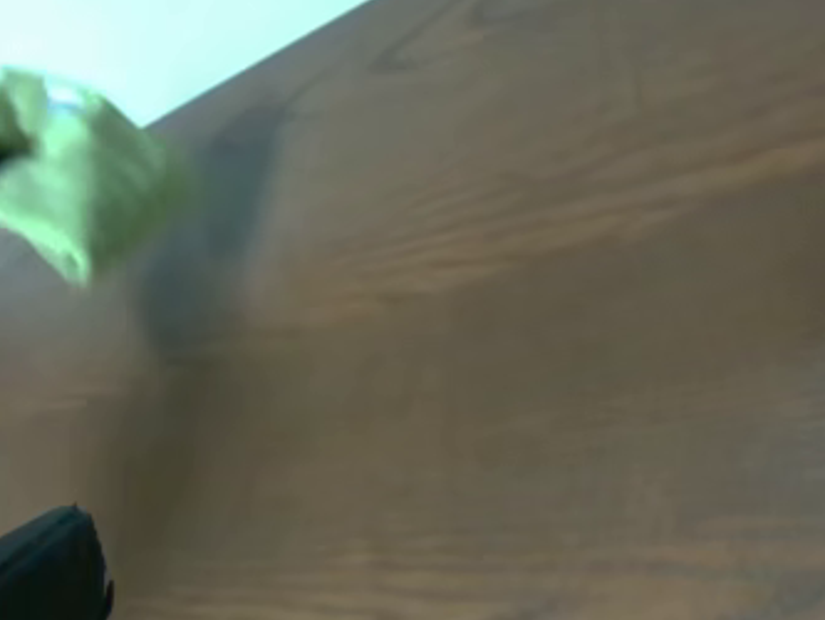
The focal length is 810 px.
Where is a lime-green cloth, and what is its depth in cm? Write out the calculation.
Pixel: (82, 192)
Endpoints: (21, 235), (112, 104)
Apparent size = √((112 − 21)² + (235 − 104)²) = 160 px
True size ≈ 10.2 cm
Distance = focal length × true size / apparent size = 810 × 10.2 / 160 = 51.6 cm
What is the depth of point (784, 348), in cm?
33.5
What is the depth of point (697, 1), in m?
0.47
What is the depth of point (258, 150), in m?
0.69
